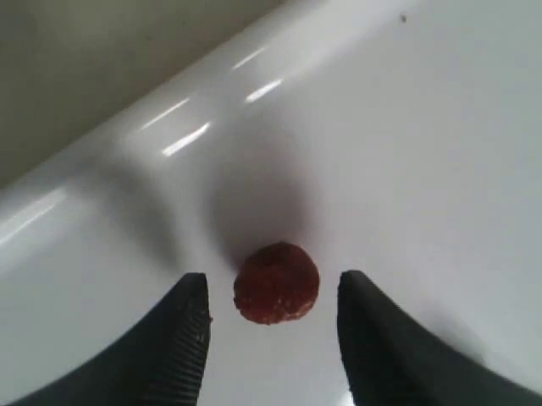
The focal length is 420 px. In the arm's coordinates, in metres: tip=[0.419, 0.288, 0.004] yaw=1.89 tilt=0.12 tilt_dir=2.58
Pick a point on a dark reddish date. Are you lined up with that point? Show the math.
Dark reddish date: pixel (277, 282)
Where the gripper would land: (275, 303)
Error right in the image ≈ 0.000 m
Error up in the image ≈ 0.006 m
Image right, in the arm's axes = (cos(yaw), sin(yaw)) = (cos(1.89), sin(1.89)) = (-0.314, 0.949)
Image up, in the arm's axes = (-sin(yaw), cos(yaw)) = (-0.949, -0.314)
Move = error right × image right + error up × image up = 0.000 × (-0.314, 0.949) + 0.006 × (-0.949, -0.314) = (-0.006, -0.002) m
New position = tip + move = (0.419, 0.288) + (-0.006, -0.002) = (0.413, 0.286) m
Length of the move = √((-0.006)² + (-0.002)²) = 0.006 m
Lined up (within 0.02 m)? 0.006 < 0.02, so yes
